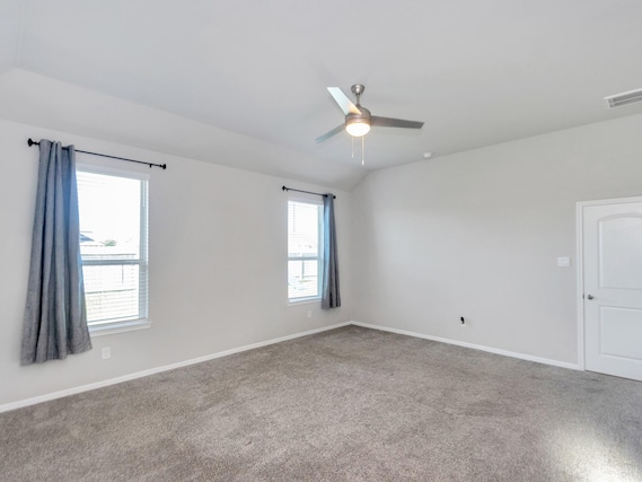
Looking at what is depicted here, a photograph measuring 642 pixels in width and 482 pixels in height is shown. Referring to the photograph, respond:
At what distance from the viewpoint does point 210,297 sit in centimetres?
464

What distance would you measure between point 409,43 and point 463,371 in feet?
11.5

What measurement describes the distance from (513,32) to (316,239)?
4359mm

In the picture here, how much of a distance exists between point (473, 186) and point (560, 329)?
2193mm

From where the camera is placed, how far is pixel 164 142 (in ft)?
13.3

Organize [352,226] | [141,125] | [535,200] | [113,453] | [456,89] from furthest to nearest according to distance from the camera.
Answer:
[352,226] → [535,200] → [141,125] → [456,89] → [113,453]

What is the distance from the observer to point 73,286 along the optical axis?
11.3 ft

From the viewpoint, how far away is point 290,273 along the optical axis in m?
5.75

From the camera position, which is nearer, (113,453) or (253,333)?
(113,453)

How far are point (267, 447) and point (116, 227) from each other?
9.46 ft

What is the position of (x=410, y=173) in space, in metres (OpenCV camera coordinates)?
(1.52, -1.15, 5.74)

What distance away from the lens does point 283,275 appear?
5550mm

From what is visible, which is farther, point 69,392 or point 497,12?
point 69,392

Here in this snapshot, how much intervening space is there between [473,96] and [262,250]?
11.4 feet

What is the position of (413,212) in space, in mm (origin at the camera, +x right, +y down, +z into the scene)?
(1568, -475, 5706)

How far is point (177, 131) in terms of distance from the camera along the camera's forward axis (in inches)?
156

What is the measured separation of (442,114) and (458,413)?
3.00 m

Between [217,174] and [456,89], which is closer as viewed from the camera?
[456,89]

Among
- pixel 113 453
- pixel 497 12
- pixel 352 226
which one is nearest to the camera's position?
pixel 497 12

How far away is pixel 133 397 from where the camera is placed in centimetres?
339

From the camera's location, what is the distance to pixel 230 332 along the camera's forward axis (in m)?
4.84

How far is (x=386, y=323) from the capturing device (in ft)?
20.0

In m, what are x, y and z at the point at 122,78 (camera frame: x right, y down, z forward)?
(-1.69, -1.38, 2.96)
